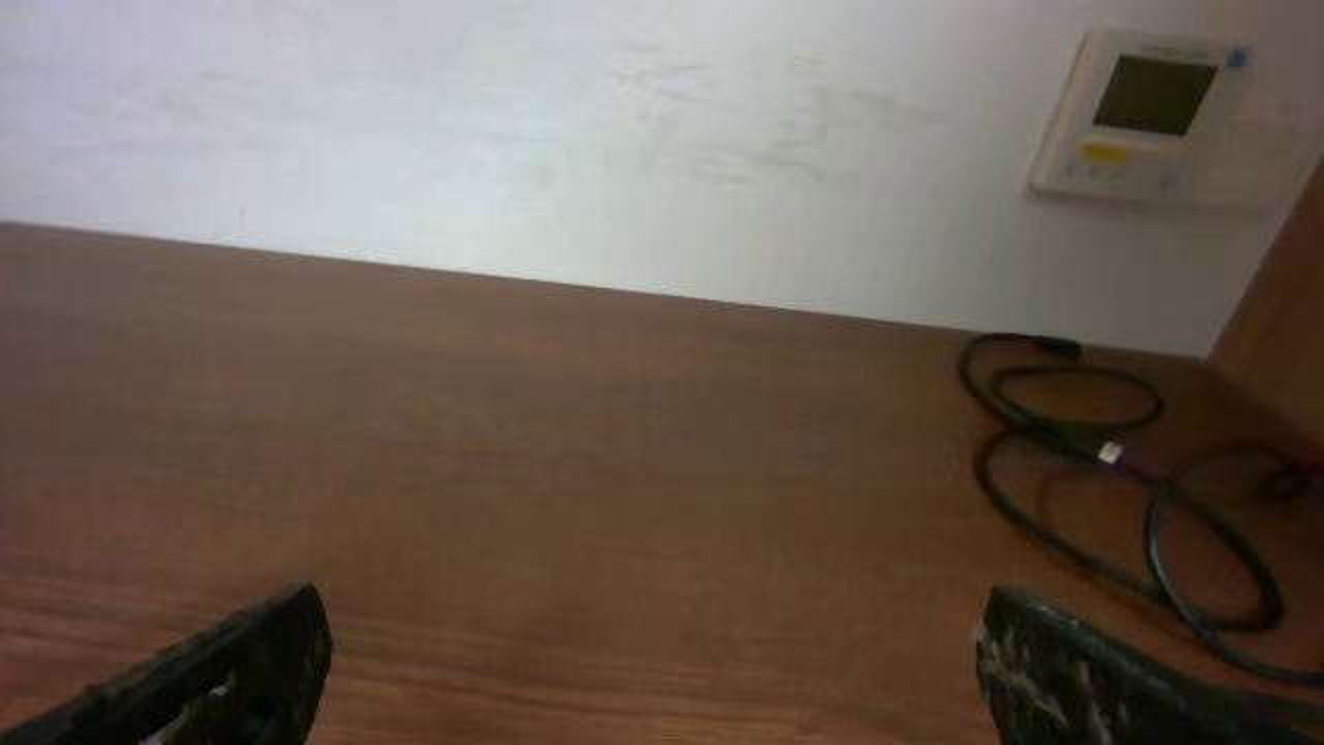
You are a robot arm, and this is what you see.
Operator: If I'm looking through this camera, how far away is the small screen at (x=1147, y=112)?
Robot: approx. 53.4 centimeters
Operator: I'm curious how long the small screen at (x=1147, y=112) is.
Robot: approx. 7.9 centimeters
